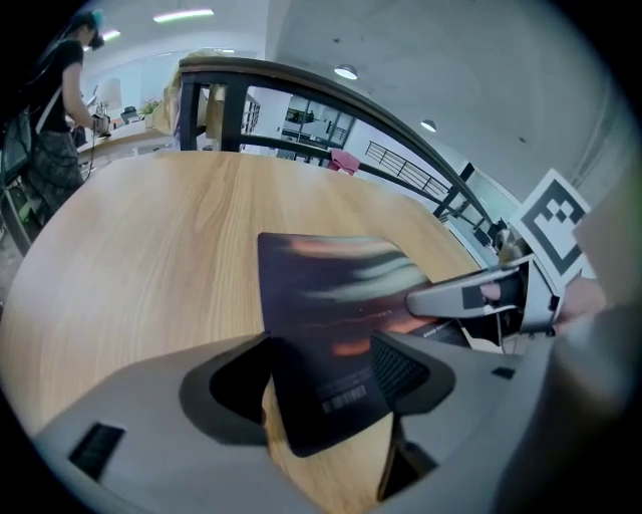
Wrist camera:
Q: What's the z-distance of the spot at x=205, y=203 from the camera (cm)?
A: 16.3 centimetres
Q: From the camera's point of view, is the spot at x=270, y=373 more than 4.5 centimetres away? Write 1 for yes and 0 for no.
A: 1
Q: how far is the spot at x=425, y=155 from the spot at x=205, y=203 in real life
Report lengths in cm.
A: 89.1 centimetres
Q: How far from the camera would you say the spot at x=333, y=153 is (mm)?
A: 501 millimetres
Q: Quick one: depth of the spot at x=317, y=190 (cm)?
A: 29.5 centimetres
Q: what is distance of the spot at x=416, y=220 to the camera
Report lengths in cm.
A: 42.2 centimetres
